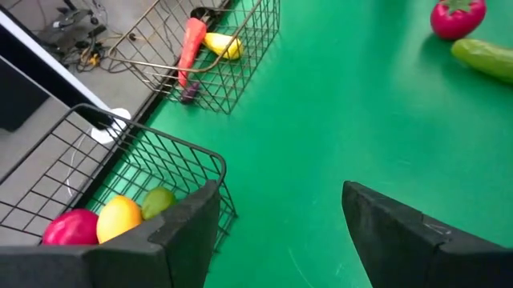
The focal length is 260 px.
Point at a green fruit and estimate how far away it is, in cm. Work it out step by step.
Position in the image: (159, 199)
Endpoints: (142, 209), (171, 191)
Size in the image = sqrt((171 - 142)^2 + (209 - 191)^2) = 34 px
True size ≈ 4.4 cm
Distance = focal length * true size / size in the image = 260 * 4.4 / 34 = 33.6 cm
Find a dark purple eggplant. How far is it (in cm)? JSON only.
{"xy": [189, 92], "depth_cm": 49.0}
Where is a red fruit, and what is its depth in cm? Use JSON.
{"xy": [458, 14], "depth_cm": 37.5}
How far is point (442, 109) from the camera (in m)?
0.359
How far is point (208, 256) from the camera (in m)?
0.089
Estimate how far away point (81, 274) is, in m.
0.036
